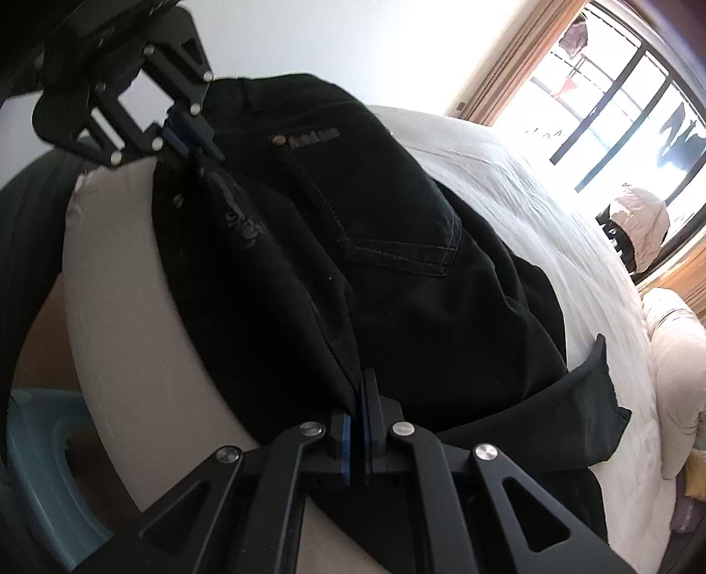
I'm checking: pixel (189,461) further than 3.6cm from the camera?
yes
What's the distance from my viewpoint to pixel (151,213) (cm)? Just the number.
13.2
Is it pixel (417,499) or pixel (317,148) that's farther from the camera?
pixel (317,148)
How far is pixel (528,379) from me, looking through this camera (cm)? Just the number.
12.7
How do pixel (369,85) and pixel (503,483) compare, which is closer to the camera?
pixel (503,483)
